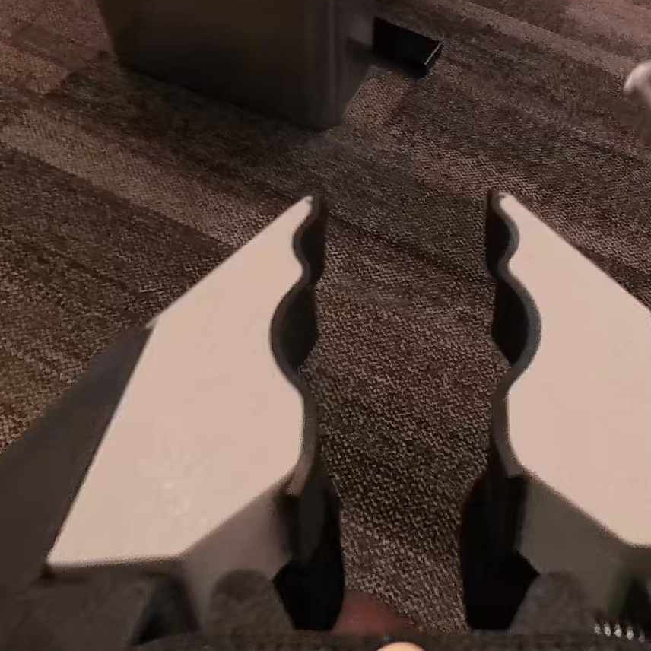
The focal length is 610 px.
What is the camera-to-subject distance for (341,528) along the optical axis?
71.4 cm

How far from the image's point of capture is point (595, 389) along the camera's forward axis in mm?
79

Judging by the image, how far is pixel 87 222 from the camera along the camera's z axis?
0.917 m

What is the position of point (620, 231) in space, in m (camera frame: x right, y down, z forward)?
(0.472, -0.151, 0.898)

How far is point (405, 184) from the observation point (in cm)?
94.6

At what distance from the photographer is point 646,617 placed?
0.062 m

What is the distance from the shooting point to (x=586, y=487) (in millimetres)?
68

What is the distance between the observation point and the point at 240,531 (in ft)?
0.232

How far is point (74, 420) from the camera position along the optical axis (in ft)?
0.280

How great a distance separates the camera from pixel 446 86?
3.451 ft
